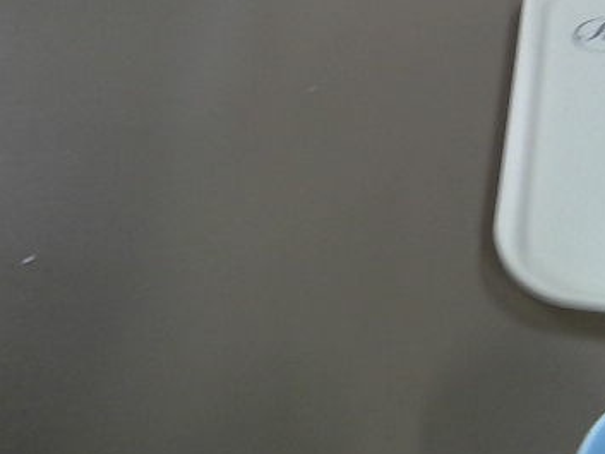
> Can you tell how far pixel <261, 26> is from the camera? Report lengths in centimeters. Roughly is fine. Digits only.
45
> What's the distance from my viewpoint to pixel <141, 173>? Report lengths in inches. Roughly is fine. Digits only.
16
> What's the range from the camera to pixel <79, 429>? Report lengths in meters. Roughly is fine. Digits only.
0.33
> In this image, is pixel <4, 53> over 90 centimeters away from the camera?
no
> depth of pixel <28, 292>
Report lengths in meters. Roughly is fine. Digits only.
0.37
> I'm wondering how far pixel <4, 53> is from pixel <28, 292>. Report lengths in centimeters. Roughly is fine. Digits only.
16
